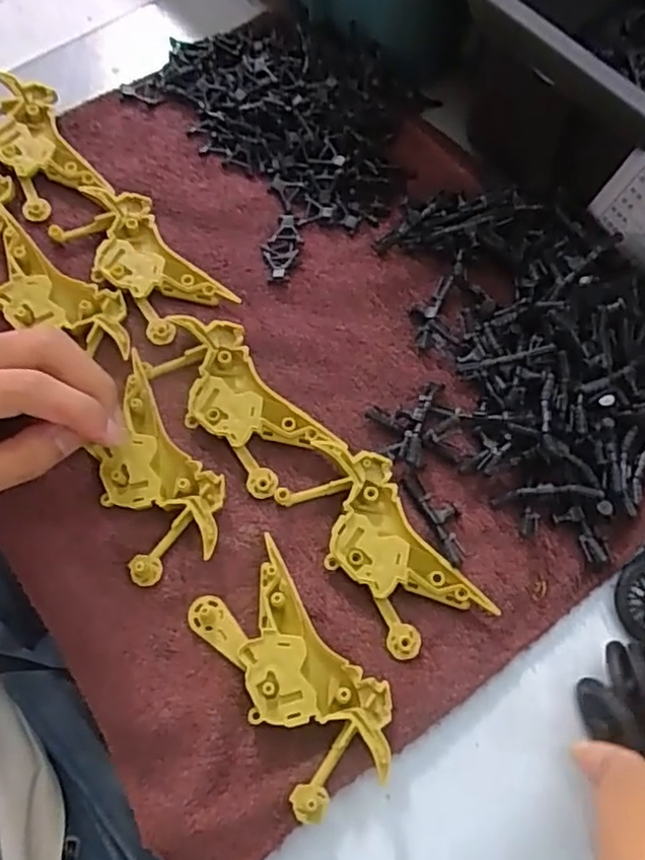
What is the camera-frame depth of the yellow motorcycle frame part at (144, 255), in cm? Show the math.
Opposite edges: (49, 227), (239, 303)
Actual span across the line of sight ~ 11.0 cm
Apparent span = sqrt((239 - 49)**2 + (303 - 227)**2) = 205 px
Focal length ~ 650 px
Depth = focal length * actual span / apparent span = 650 * 11.0 / 205 = 34.9 cm
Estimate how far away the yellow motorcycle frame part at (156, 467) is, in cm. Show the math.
Opposite edges: (131, 353), (211, 557)
Actual span across the line of sight ~ 10.3 cm
Apparent span = sqrt((211 - 131)**2 + (557 - 353)**2) = 219 px
Depth = focal length * actual span / apparent span = 650 * 10.3 / 219 = 30.6 cm
